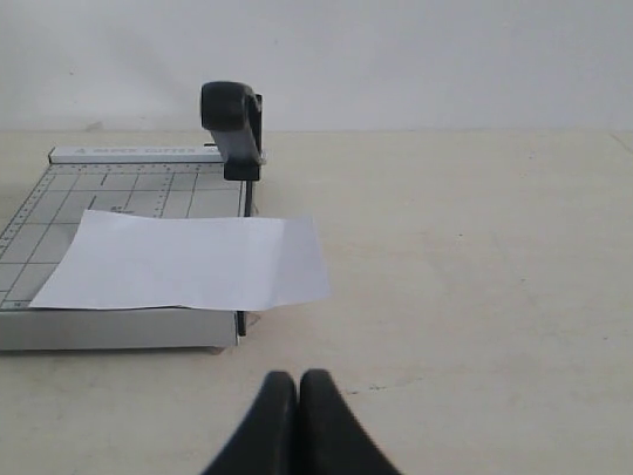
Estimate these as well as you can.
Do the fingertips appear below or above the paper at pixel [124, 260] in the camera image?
In the camera image, the fingertips are below the paper at pixel [124, 260].
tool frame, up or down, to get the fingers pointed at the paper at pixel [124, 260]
It's down in the gripper's frame.
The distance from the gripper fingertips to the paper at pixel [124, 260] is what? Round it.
Estimated at 31 centimeters.
